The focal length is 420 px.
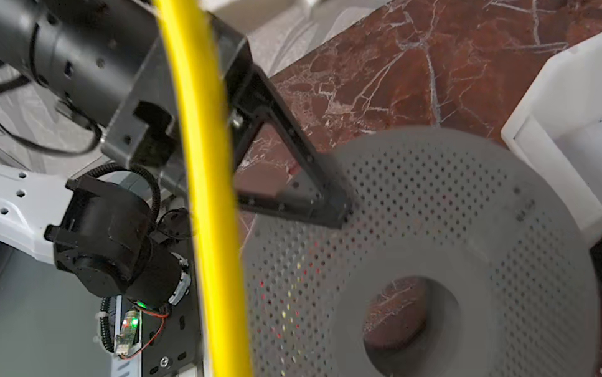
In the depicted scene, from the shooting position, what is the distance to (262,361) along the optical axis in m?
0.205

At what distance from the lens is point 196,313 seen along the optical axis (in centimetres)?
43.1

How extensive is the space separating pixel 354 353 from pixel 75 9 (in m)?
0.195

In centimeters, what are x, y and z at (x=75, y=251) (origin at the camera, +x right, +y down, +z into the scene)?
(-19.2, 5.1, 35.0)

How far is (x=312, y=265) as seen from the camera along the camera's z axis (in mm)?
211

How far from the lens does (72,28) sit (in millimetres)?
183

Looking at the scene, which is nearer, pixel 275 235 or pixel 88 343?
pixel 275 235

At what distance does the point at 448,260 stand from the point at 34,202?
0.327 metres

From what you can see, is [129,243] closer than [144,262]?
Yes

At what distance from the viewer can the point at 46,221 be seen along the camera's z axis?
0.343 meters

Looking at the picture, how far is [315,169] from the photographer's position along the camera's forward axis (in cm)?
20.5

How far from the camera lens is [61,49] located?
18.4cm

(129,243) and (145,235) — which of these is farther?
(145,235)

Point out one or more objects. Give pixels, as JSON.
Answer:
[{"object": "grey perforated spool", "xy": [421, 316]}, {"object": "cable", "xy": [201, 175]}]

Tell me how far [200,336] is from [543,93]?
0.366m

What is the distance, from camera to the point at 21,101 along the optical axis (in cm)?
63.4

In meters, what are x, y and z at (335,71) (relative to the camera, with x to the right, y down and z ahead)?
(0.044, -0.140, 0.567)

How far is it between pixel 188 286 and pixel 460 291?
12.66 inches
